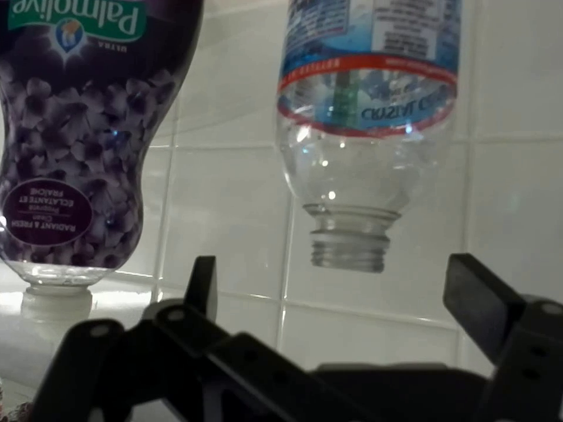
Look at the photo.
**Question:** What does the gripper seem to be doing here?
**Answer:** It seems to be reaching for or handling a clear plastic bottle near a tiled wall.

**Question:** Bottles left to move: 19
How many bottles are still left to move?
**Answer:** There are 19 bottles left to move.

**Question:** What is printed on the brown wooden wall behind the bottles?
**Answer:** The wall isn't brown wood; it is covered in plain white tiles.

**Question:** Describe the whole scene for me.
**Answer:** Two bottles appear upside down in front of a white tiled wall, one with purple flower artwork and one of clear plastic with a blue and red label. Black gripper fingers reach in from the bottom of the picture.

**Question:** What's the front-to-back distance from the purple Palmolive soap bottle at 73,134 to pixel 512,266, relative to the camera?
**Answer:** About 62 mm.

